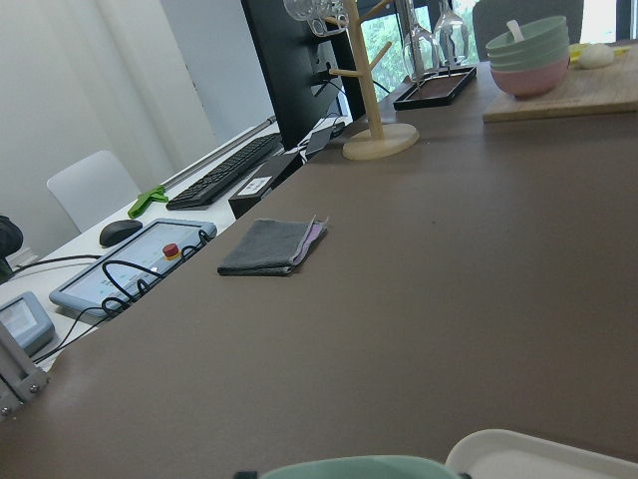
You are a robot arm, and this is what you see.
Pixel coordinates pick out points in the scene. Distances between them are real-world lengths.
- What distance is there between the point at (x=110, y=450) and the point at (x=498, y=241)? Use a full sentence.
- In the real scene, the point at (x=110, y=450) and the point at (x=498, y=241) are separated by 17.6 inches, point to point.
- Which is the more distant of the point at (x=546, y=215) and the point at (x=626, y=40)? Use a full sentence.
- Of the point at (x=546, y=215) and the point at (x=626, y=40), the one with the larger depth is the point at (x=626, y=40).
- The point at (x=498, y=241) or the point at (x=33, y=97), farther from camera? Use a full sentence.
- As for the point at (x=498, y=241) and the point at (x=33, y=97), the farther away is the point at (x=33, y=97).
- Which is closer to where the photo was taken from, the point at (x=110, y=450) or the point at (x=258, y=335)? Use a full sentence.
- Comparing the point at (x=110, y=450) with the point at (x=258, y=335), the nearer to the camera is the point at (x=110, y=450).
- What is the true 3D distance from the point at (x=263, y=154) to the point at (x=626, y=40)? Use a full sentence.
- The vector from the point at (x=263, y=154) to the point at (x=626, y=40) has a length of 36.3 inches.
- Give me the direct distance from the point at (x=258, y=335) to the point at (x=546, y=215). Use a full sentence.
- From the point at (x=258, y=335) to the point at (x=546, y=215) it is 14.1 inches.
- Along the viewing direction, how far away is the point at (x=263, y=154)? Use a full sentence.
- From the viewpoint of this photo, the point at (x=263, y=154) is 53.5 inches away.
